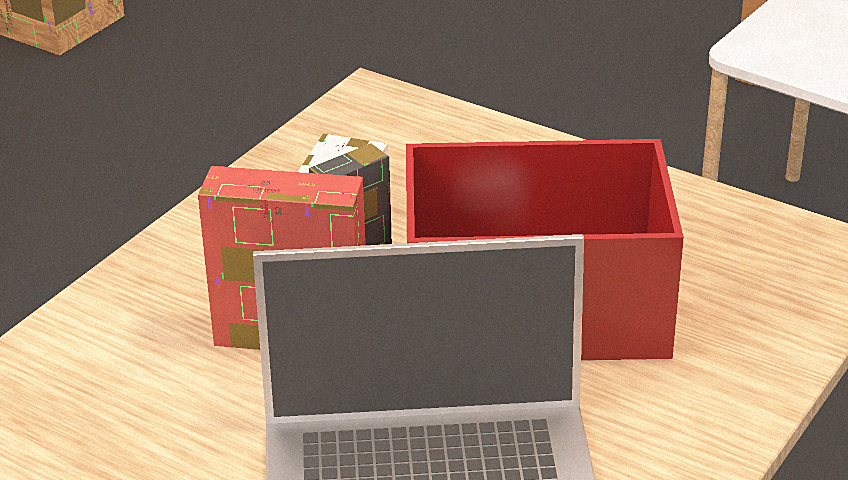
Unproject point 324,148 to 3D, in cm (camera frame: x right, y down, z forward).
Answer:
(-12.8, -11.8, 221.7)

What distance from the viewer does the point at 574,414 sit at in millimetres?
1871

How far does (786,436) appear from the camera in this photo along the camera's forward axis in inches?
73.05

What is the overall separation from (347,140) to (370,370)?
47.6cm

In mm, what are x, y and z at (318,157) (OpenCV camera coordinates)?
(-135, -105, 2200)

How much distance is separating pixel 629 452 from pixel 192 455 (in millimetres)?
467

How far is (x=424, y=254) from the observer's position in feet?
5.839

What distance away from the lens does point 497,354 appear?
6.047 ft

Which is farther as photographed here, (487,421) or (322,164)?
(322,164)

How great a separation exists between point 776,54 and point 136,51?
1.593 meters

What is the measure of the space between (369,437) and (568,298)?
26.0 centimetres

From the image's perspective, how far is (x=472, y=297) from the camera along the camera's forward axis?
1.808 m

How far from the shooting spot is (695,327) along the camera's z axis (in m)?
2.010

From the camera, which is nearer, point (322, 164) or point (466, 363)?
point (466, 363)

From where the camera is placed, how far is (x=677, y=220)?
1.890 m

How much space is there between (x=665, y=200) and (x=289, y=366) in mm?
464

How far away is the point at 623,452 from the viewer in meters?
1.838

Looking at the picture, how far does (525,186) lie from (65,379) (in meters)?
0.581

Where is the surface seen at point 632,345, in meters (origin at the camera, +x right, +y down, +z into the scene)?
(0.236, 0.120, 1.951)

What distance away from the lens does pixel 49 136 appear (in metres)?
3.621
